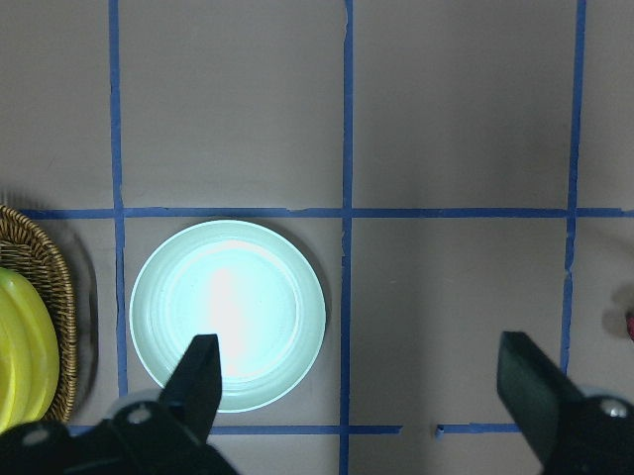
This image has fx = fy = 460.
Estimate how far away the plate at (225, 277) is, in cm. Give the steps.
Physical span ~ 19.9 cm
Opposite edges: (138, 274), (317, 351)
Apparent span = sqrt((317 - 138)**2 + (351 - 274)**2) = 195 px
Depth = focal length * physical span / apparent span = 460 * 19.9 / 195 = 46.9 cm
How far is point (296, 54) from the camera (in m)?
0.47
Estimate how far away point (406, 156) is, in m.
0.48
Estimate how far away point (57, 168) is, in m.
0.48
